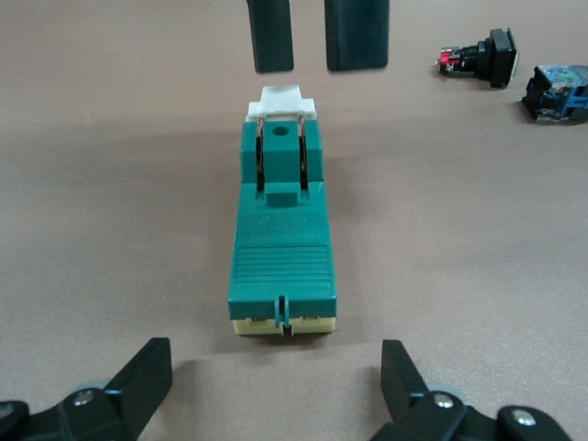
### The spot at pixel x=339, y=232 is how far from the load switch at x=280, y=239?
2.0 inches.

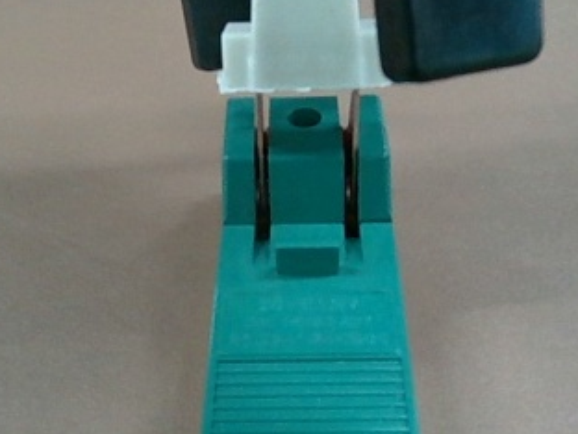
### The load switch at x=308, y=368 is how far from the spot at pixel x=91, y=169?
5.3 inches.

